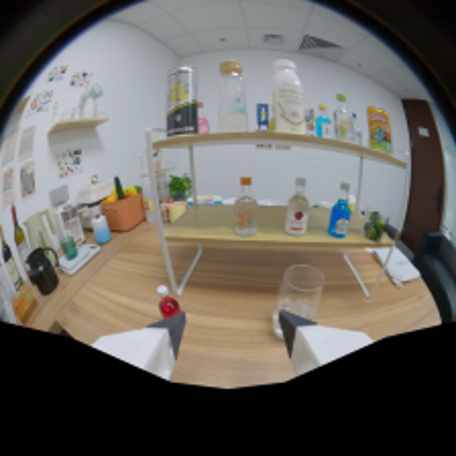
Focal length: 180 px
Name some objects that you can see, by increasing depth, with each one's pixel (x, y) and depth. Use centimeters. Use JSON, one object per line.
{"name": "white bottle", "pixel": [288, 92], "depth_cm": 19.4}
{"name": "clear glass liquor bottle", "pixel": [343, 117], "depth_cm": 19.6}
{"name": "glass jar with cork lid", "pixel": [231, 100], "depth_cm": 22.0}
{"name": "black and silver can", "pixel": [182, 112], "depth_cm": 23.0}
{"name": "blue glass bottle", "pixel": [340, 212], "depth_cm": 26.3}
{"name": "clear drinking glass", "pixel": [302, 286], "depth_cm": 27.0}
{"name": "clear glass liquor bottle", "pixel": [298, 210], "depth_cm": 27.4}
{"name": "small red bottle", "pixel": [167, 306], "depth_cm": 27.9}
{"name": "clear glass liquor bottle", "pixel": [245, 208], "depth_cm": 28.1}
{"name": "two-tier wooden shelf", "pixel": [206, 224], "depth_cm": 35.5}
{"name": "orange basket", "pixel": [123, 214], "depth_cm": 67.4}
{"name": "green potted plant", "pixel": [180, 188], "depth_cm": 146.1}

